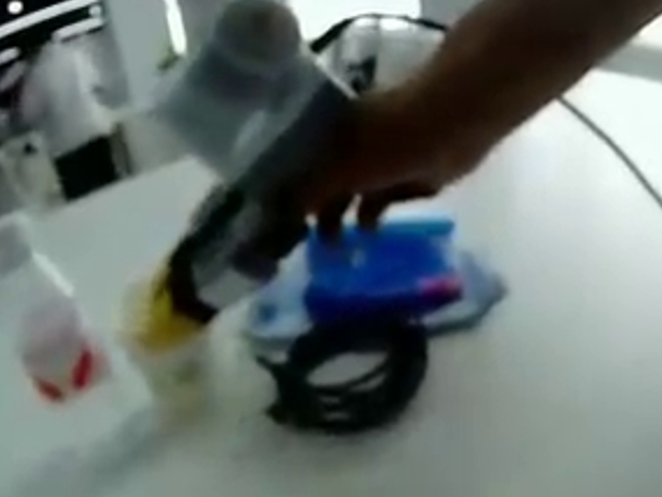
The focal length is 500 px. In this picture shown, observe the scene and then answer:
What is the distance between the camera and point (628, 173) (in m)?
0.637

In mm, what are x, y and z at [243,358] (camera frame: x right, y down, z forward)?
(-70, 86, 384)

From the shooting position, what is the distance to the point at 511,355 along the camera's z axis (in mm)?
332

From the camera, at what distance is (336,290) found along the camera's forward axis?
40.2 cm

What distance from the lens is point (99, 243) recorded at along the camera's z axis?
70.9cm

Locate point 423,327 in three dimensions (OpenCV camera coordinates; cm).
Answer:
(7.0, 5.9, 36.8)

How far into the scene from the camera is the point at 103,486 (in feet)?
0.914

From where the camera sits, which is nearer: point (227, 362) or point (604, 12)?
point (604, 12)

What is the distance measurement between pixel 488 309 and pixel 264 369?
180 mm

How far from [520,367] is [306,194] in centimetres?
19.8

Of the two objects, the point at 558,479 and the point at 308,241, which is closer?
the point at 558,479

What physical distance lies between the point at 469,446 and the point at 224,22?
25.5cm

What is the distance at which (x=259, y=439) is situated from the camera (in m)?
0.300

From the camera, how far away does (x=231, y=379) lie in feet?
1.189

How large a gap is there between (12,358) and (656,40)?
8.828 feet

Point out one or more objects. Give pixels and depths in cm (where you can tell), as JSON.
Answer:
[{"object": "black cable coil", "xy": [346, 376]}, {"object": "paper cup", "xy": [168, 341], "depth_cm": 28.2}, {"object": "water bottle", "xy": [45, 316]}, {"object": "blue packet", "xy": [376, 274], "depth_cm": 40.9}]

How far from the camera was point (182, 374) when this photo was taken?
1.037ft

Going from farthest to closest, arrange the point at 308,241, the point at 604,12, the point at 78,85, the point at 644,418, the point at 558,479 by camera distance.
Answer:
the point at 78,85
the point at 308,241
the point at 644,418
the point at 558,479
the point at 604,12
